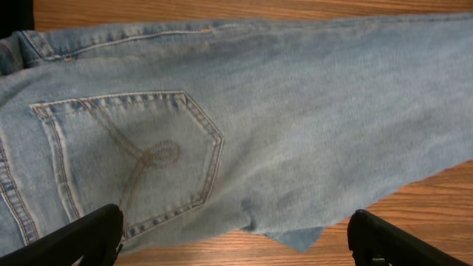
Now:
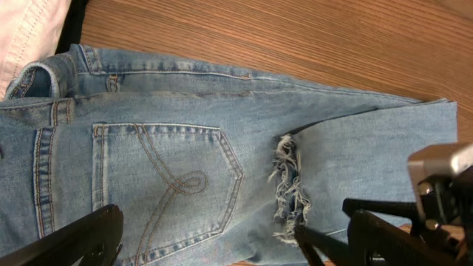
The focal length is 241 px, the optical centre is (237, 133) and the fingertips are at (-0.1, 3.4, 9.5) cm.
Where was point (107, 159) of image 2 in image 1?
[64, 140]
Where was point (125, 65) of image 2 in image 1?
[75, 44]
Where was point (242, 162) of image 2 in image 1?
[220, 125]
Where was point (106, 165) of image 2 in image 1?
[65, 146]
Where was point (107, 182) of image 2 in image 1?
[68, 163]
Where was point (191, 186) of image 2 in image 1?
[162, 158]
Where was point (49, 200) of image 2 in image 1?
[13, 186]
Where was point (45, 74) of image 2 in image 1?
out of view
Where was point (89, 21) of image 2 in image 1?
[39, 7]
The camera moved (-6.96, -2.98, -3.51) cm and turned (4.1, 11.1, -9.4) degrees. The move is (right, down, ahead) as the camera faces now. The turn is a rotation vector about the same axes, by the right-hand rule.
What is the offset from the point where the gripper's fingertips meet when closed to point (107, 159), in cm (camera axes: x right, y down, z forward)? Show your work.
Same point in image 1: (64, 140)
Lens distortion: small
With the camera's turn undone = (64, 140) rotated by (-4.1, -11.1, 9.4) degrees = (-19, 122)
Shift in x = -19 - 107 = -126 px
Pixels from centre = -19 - 237 = -256 px
Depth = (focal length · move right - pixels from centre · move ahead) / shift = (241 · (-6.96) - (-256) · (-3.51)) / (-126) = (-1677.36 - 898.56) / (-126) = -2575.92 / (-126) = 20.4 cm
Right of the camera = (x - centre x) · depth / focal length = (107 - 237) · 20.4 / 241 = -11.0 cm
Down from the camera = (y - centre y) · depth / focal length = (159 - 133) · 20.4 / 241 = 2.2 cm
From the fingertips = (right, down, depth) - fingertips = (-11.0, 2.2, 20.4) - (-0.1, 3.4, 9.5) = (-10.9, -1.2, 10.9) cm
Would the fingertips close on that exact spot? no
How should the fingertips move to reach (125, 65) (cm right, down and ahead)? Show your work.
Same point in image 1: (75, 44)
Lens distortion: small
With the camera's turn undone = (75, 44) rotated by (-4.1, -11.1, 9.4) degrees = (22, 18)
Shift in x = 22 - 125 = -103 px
Pixels from centre = 22 - 237 = -215 px
Depth = (focal length · move right - pixels from centre · move ahead) / shift = (241 · (-6.96) - (-215) · (-3.51)) / (-103) = (-1677.36 - 754.65) / (-103) = -2432.01 / (-103) = 23.6 cm
Right of the camera = (x - centre x) · depth / focal length = (125 - 237) · 23.6 / 241 = -11.0 cm
Down from the camera = (y - centre y) · depth / focal length = (65 - 133) · 23.6 / 241 = -6.7 cm
From the fingertips = (right, down, depth) - fingertips = (-11.0, -6.7, 23.6) - (-0.1, 3.4, 9.5) = (-10.9, -10.1, 14.1) cm
Would the fingertips close on that exact spot? no
